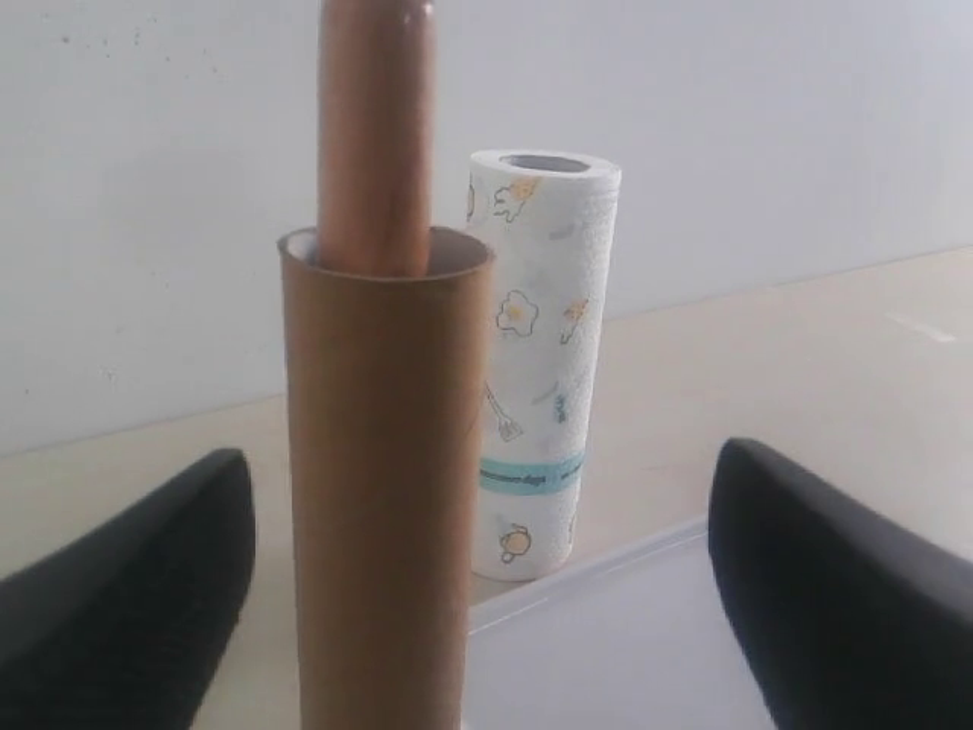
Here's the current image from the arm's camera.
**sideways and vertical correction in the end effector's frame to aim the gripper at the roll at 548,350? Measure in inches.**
1.3 inches to the right, then 3.0 inches down

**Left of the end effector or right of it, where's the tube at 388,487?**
left

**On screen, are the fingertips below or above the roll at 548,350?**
below

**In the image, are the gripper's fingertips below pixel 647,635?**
no

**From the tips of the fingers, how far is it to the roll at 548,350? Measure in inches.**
10.9 inches

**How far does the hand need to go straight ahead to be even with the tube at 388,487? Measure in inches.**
1.7 inches

